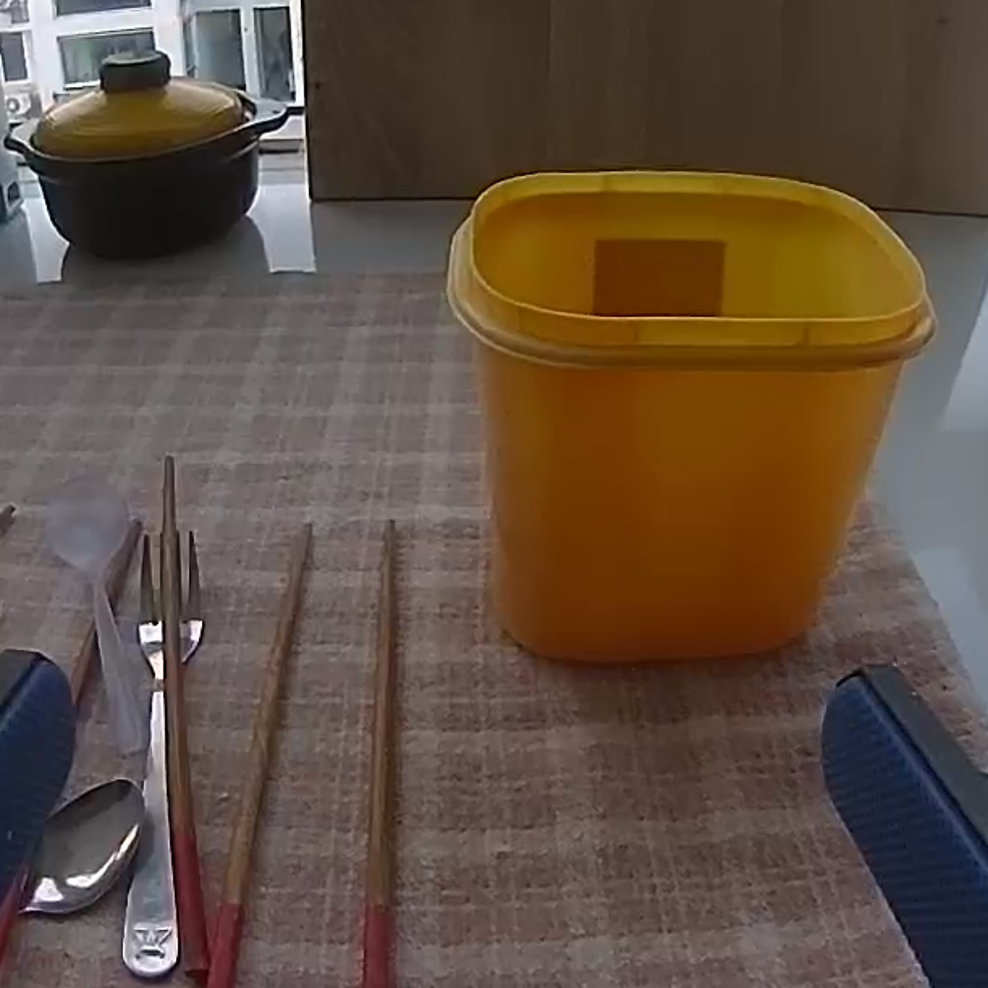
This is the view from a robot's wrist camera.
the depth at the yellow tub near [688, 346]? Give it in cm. 24.4
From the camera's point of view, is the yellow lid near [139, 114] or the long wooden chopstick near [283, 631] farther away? yellow lid
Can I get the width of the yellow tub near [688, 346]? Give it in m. 0.117
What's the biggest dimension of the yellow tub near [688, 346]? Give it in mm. 167
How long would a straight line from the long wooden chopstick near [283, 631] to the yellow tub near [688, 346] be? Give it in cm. 18.3
